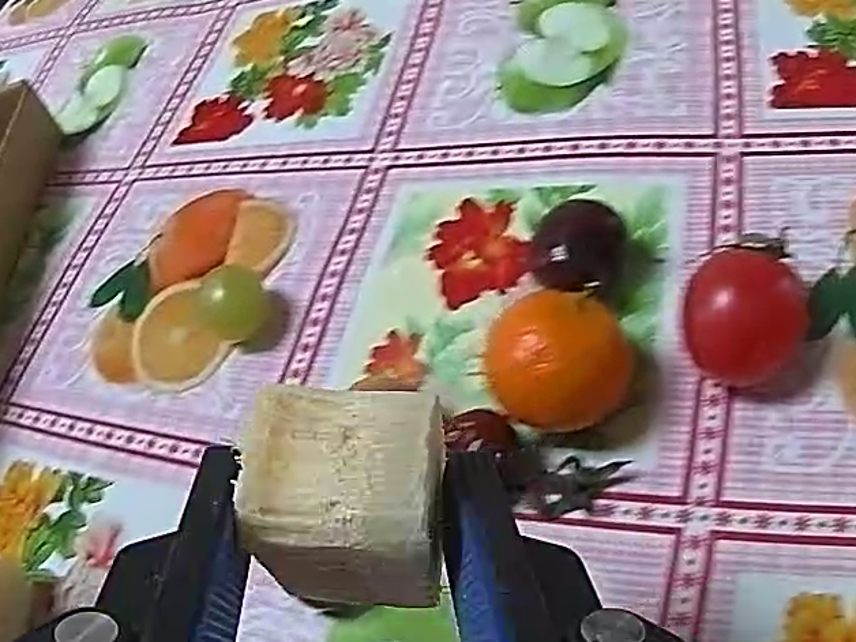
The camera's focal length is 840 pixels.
If the pale chunk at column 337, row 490 is nudged a bit to the right in the camera view, does the horizontal gap between it and the tomato at column 746, row 306 shrink? Answer: yes
Using a depth slice that isolates whichever of the tomato at column 746, row 306 and the pale chunk is nearer, would the slice exclude the pale chunk? Answer: no
Would a coin placed midway between the pale chunk and the tomato at column 746, row 306 be on the right of the tomato at column 746, row 306 in the photo? Answer: no
